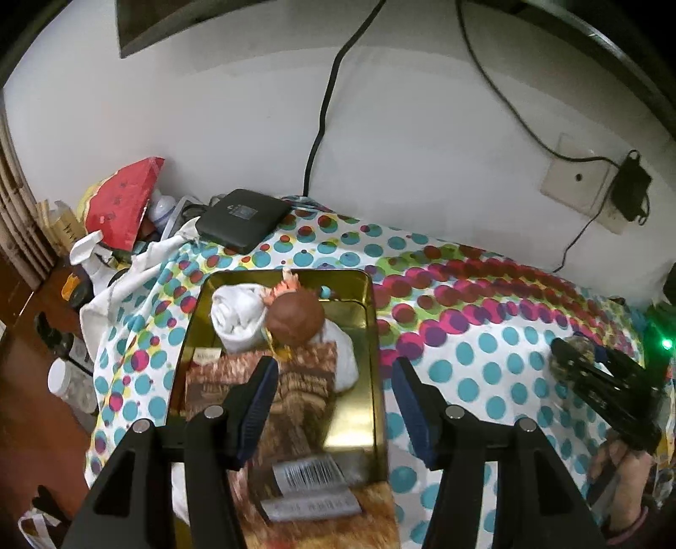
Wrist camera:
If you stretched a string from the black box near (242, 217) straight to the brown snack packet near (305, 388), how long would it be (inches)? Round it. Number only.
Answer: 10
I need to know which is nearer the camera, the brown-haired doll near (295, 316) or the red bag near (122, 202).
Answer: brown-haired doll
What's the depth to the rolled white cloth near (235, 316) (inches)? Round it. Number only.
Answer: 7
